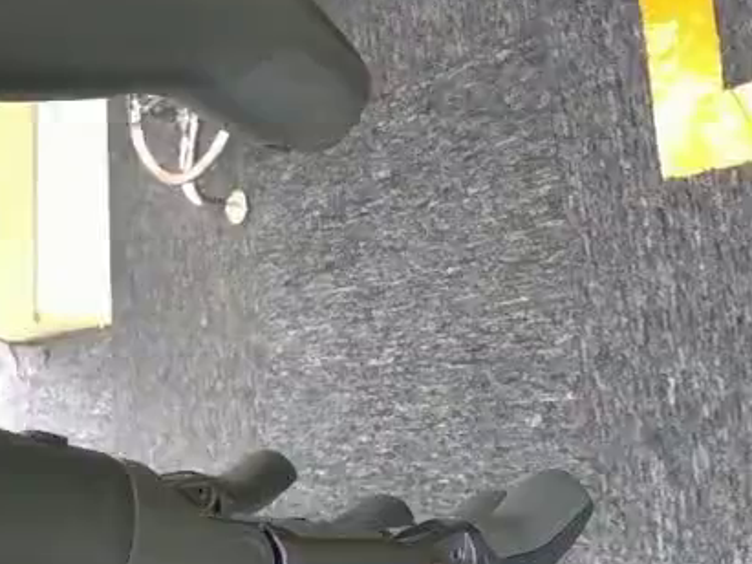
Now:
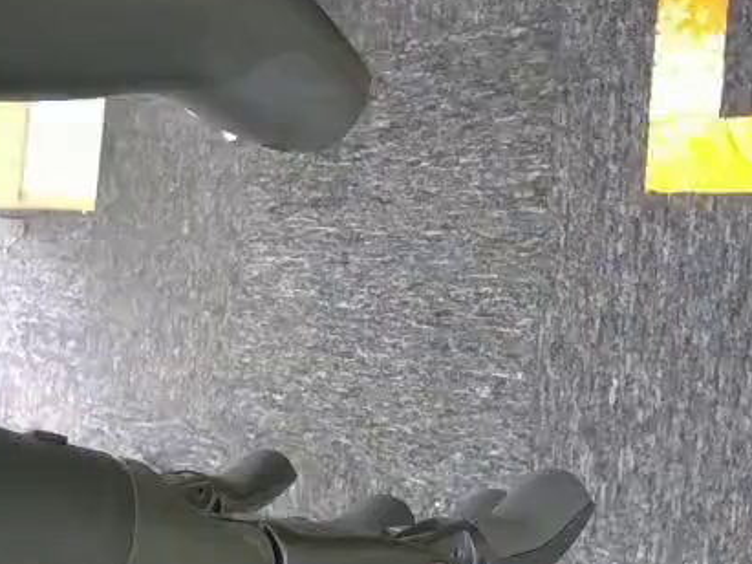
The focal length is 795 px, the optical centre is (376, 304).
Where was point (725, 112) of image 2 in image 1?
[729, 83]
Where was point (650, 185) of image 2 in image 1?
[667, 172]
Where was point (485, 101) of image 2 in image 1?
[483, 128]
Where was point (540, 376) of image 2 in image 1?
[591, 391]
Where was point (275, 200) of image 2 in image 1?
[289, 273]
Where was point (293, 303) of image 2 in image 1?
[322, 371]
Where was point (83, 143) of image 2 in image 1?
[93, 259]
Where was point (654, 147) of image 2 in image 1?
[663, 134]
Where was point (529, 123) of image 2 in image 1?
[531, 140]
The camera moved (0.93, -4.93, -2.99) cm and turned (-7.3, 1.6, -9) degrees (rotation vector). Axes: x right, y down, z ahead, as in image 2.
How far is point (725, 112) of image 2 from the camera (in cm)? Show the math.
In image 1: (729, 83)
Lens distortion: small
Corrected for the turn = (729, 83) rotated by (7.3, -1.6, 9) degrees = (755, 32)
Disparity in y = 32 - 112 = -80 px
Pixels from centre = 32 - 304 = -272 px
Depth = (focal length * move down - pixels from centre * move ahead) / disparity = (795 * (-4.93) - (-272) * (-2.99)) / (-80) = (-3919.35 - 813.28) / (-80) = -4732.63 / (-80) = 59.2 cm
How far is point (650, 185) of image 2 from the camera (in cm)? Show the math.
In image 1: (667, 172)
Lens distortion: small
Corrected for the turn = (667, 172) rotated by (7.3, -1.6, 9) degrees = (675, 114)
Disparity in y = 114 - 185 = -71 px
Pixels from centre = 114 - 304 = -190 px
Depth = (focal length * move down - pixels from centre * move ahead) / disparity = (795 * (-4.93) - (-190) * (-2.99)) / (-71) = (-3919.35 - 568.1) / (-71) = -4487.45 / (-71) = 63.2 cm
